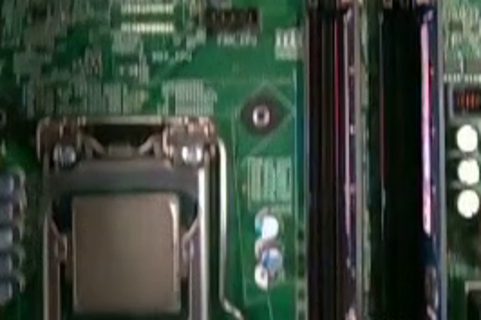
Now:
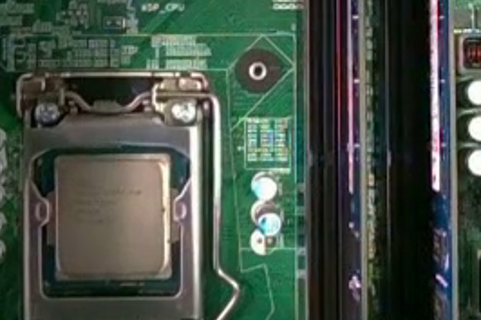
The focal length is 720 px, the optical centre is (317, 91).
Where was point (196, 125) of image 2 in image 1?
[203, 167]
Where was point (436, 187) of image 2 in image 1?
[427, 227]
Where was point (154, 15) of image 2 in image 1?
[164, 64]
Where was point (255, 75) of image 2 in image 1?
[259, 120]
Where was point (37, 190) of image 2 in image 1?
[55, 228]
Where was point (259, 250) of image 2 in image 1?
[262, 284]
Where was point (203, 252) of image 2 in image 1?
[210, 286]
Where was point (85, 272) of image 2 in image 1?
[101, 304]
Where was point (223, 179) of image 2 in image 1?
[228, 218]
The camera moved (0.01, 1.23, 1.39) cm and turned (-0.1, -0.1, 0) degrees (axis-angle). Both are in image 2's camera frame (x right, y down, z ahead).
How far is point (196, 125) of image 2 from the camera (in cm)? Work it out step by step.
In image 1: (203, 167)
Lens distortion: small
Corrected for the turn = (203, 167) rotated by (0.1, 0.1, 0) degrees = (204, 166)
Disparity in y = 166 - 125 = 41 px
Pixels from centre = 166 - 91 = 75 px
Depth = (focal length · move down - pixels from centre · move ahead) / disparity = (720 · 1.23 - 75 · 1.39) / 41 = (885.6 - 104.25) / 41 = 781.35 / 41 = 19.1 cm
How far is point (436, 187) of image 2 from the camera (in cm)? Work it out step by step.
In image 1: (427, 227)
Lens distortion: small
Corrected for the turn = (427, 227) rotated by (0.1, 0.1, 0) degrees = (428, 226)
Disparity in y = 226 - 187 = 39 px
Pixels from centre = 226 - 91 = 135 px
Depth = (focal length · move down - pixels from centre · move ahead) / disparity = (720 · 1.23 - 135 · 1.39) / 39 = (885.6 - 187.65) / 39 = 697.95 / 39 = 17.9 cm
